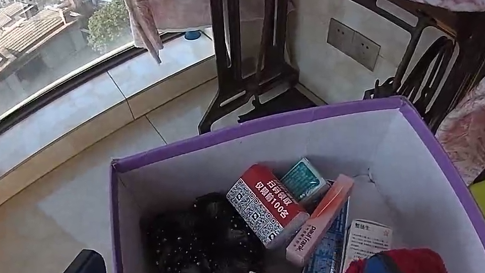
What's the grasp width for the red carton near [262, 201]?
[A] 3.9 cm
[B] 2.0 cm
A
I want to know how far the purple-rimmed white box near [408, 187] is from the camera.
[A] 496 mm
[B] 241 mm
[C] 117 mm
B
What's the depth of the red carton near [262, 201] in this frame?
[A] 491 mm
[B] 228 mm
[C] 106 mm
B
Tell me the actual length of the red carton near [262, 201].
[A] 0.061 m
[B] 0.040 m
A
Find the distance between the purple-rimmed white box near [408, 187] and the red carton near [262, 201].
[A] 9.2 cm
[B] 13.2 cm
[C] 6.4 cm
B
